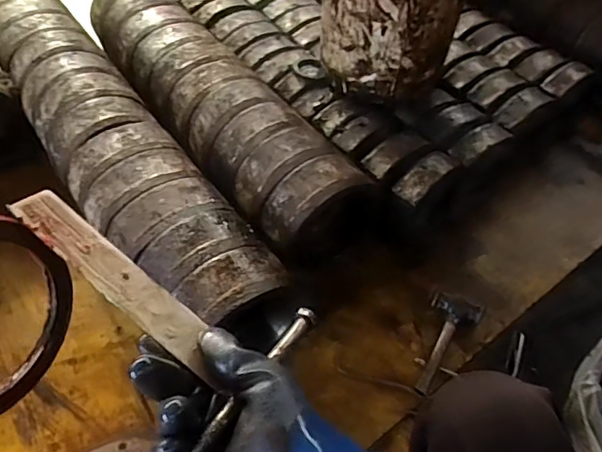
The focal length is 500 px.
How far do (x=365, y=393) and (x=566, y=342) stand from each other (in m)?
0.41

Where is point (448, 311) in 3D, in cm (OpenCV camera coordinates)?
(27.7, 16.1, 93.4)

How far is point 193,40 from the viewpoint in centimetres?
108.3

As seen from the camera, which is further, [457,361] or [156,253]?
[457,361]

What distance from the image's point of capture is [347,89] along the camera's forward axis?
1043mm

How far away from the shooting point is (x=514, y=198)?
3.651 feet

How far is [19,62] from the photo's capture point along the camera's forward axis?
106.1cm

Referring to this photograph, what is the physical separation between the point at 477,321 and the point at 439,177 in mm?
278

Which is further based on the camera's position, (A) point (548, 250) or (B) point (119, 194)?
(A) point (548, 250)

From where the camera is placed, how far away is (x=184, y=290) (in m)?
0.73

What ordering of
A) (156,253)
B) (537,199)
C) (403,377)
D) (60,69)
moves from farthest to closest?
(537,199) > (60,69) > (403,377) > (156,253)

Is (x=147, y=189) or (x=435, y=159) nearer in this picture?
(x=147, y=189)

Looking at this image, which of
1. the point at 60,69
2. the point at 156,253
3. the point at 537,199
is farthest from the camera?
the point at 537,199

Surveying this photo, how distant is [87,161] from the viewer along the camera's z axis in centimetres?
89.8

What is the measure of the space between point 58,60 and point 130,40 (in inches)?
6.79

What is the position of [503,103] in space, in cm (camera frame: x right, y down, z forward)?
(43.5, -26.1, 106.6)

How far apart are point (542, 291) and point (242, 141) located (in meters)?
0.67

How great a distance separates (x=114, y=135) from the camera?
35.84 inches

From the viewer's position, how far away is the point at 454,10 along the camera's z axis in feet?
2.90

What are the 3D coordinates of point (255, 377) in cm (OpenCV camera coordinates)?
(-2.9, 9.6, 31.7)

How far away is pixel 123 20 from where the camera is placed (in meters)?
1.17

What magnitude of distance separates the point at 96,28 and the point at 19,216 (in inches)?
41.16

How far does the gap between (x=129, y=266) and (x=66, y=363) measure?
62.1cm
